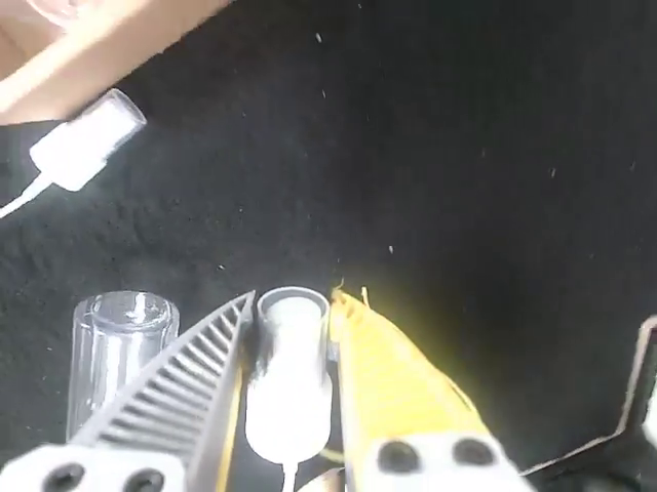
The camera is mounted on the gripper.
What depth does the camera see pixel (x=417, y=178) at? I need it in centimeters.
~23.3cm
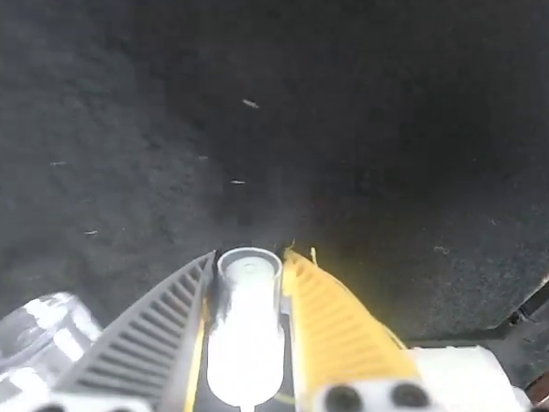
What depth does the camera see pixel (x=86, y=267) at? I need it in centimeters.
~17.6cm
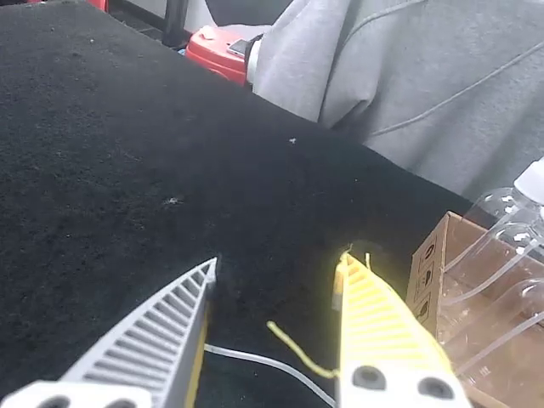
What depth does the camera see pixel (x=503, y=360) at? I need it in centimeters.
~26.3cm
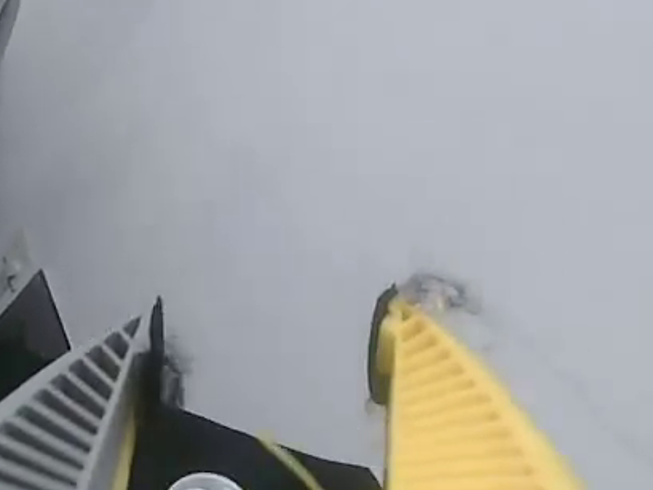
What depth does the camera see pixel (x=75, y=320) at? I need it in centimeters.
~125.2cm
